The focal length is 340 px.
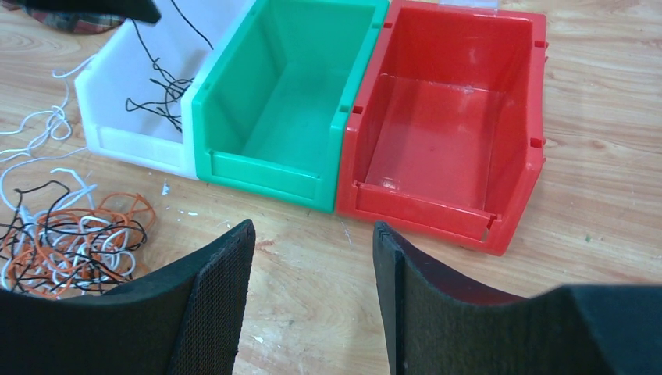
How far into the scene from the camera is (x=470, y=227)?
0.736 ft

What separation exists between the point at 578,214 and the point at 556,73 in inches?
5.83

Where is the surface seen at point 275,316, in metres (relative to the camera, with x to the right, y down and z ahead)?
(-0.039, 0.098, 0.249)

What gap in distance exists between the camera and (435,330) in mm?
65

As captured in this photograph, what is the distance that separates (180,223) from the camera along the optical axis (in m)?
0.30

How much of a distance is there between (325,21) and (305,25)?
2.3 cm

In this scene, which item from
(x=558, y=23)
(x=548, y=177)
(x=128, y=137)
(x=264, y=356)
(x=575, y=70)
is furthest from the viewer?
(x=558, y=23)

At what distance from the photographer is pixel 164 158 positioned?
0.29 meters

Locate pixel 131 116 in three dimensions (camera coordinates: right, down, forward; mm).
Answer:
(-195, -69, 331)

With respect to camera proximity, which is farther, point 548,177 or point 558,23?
point 558,23

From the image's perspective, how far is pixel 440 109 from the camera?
0.32 m

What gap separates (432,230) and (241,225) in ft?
0.48

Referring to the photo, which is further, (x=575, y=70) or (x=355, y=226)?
(x=575, y=70)

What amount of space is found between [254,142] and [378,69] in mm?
140

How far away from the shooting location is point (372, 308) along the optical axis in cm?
24.3

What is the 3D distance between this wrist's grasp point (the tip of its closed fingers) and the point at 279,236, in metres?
0.14

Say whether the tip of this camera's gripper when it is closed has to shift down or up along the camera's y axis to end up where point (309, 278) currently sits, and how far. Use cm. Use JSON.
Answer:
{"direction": "down", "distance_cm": 5.2}

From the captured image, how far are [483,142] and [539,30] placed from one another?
9.3 cm

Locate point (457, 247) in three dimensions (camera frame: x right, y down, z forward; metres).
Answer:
(0.100, 0.047, 0.256)

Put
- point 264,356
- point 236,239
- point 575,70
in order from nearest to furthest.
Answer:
point 236,239, point 264,356, point 575,70

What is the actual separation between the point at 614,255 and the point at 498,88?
0.540ft

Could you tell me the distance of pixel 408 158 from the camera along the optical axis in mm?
295

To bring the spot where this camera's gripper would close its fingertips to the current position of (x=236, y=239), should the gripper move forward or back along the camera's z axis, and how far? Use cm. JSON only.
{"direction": "back", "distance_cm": 3.1}

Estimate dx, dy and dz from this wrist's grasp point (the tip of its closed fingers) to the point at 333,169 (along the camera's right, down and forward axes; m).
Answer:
(0.010, -0.031, 0.088)

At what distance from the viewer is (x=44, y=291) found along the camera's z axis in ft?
0.78

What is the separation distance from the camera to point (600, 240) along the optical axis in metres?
0.24

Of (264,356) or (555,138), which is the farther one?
(555,138)
